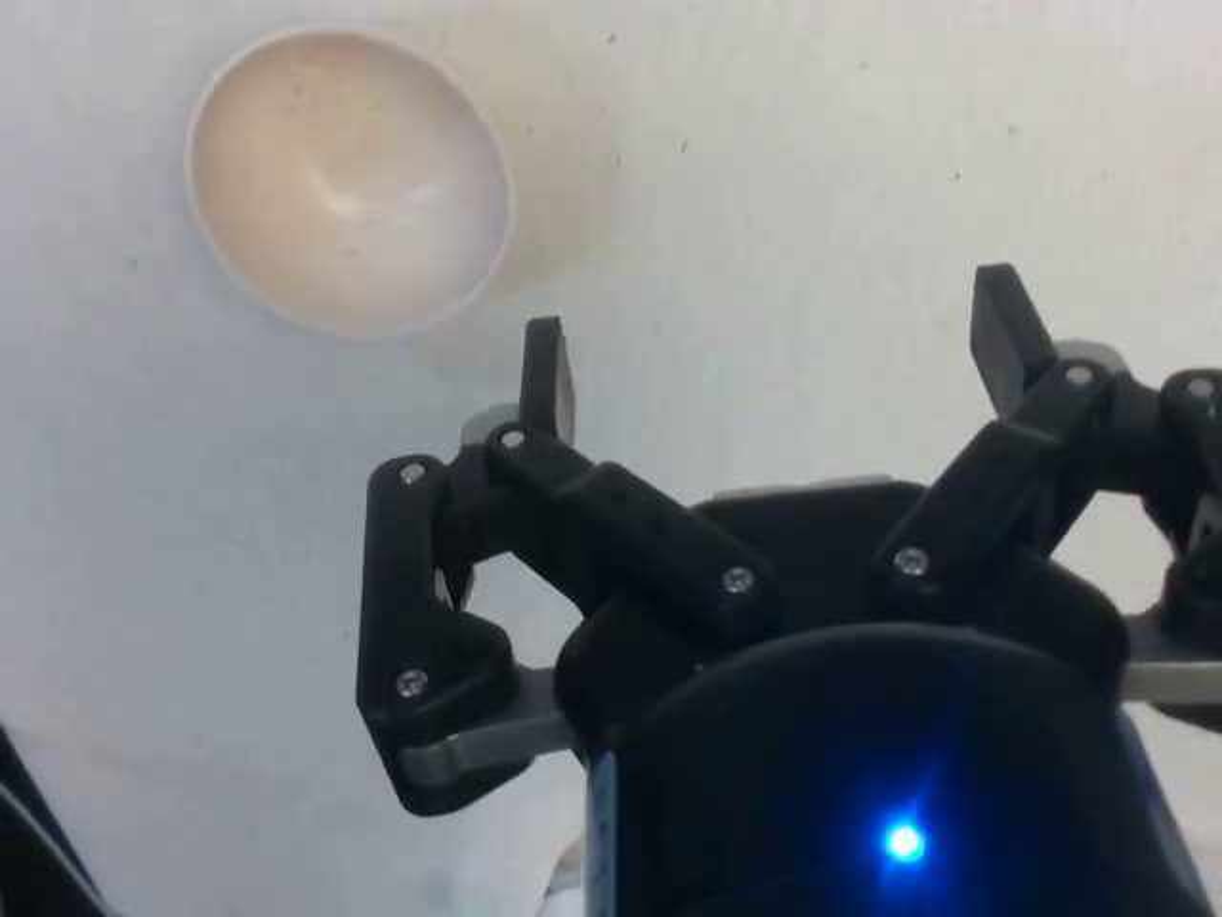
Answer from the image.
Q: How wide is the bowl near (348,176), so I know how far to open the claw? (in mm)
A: roughly 115 mm
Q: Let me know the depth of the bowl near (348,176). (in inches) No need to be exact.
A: The depth is 19 in.
